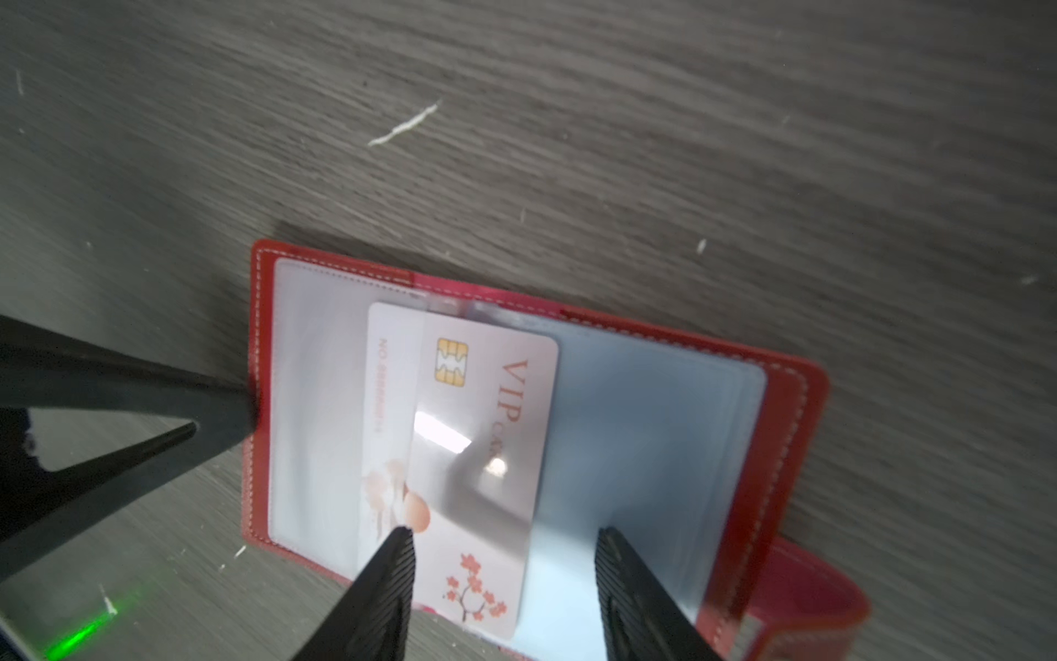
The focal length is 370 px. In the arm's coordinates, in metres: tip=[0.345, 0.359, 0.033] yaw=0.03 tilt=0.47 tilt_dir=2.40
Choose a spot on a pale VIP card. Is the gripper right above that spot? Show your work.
Pale VIP card: at (486, 434)
Spot straight below the gripper: (524, 532)
Offset right in the picture ≈ -0.011 m
Offset up in the picture ≈ 0.025 m
Picture right, in the arm's axes = (cos(yaw), sin(yaw)) = (cos(0.03), sin(0.03)) = (1.000, 0.030)
Picture up, in the arm's axes = (-sin(yaw), cos(yaw)) = (-0.030, 1.000)
Move = offset right * picture right + offset up * picture up = -0.011 * (1.000, 0.030) + 0.025 * (-0.030, 1.000) = (-0.012, 0.025) m
New position = tip + move = (0.345, 0.359) + (-0.012, 0.025) = (0.333, 0.384) m
Distance to move = sqrt((-0.012)^2 + 0.025^2) = 0.028 m
Lined up (within 0.02 m)? 0.028 >= 0.02, so no
